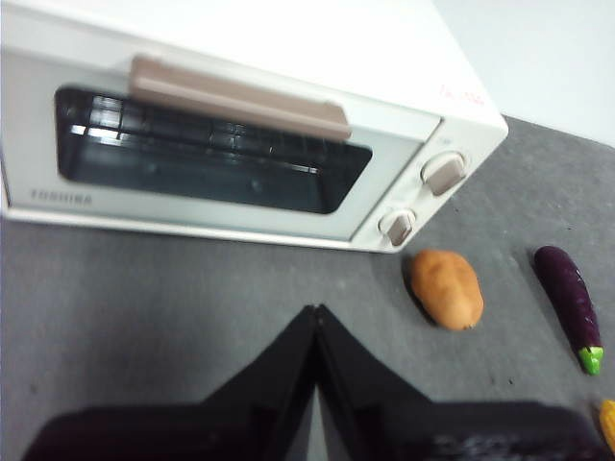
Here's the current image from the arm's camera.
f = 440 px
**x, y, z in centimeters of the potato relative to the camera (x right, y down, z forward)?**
(13.2, 4.9, 44.9)

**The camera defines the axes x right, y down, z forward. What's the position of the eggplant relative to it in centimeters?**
(31.3, 5.0, 57.0)

